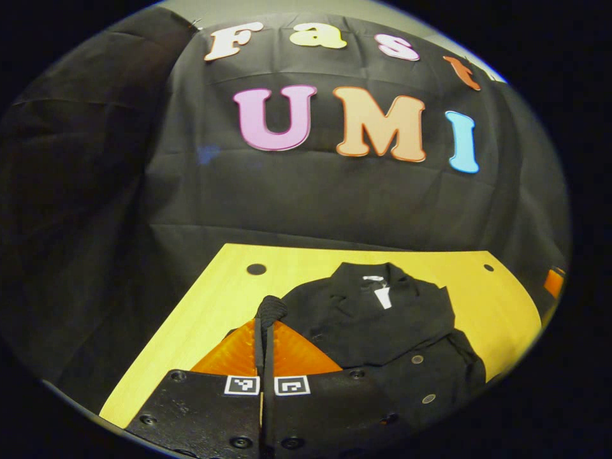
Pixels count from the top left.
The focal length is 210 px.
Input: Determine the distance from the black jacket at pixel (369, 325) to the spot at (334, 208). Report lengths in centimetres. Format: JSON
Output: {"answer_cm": 49.0}
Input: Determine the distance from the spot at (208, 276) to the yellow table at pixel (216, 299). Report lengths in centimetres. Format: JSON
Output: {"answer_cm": 9.4}
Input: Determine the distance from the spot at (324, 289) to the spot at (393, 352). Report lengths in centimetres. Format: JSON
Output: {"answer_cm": 22.0}
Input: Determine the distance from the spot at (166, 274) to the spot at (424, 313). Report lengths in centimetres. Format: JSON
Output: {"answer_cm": 100.6}
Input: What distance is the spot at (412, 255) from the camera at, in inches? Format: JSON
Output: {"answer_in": 24.3}
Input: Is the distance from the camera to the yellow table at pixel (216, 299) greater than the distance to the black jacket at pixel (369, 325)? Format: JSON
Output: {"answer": true}
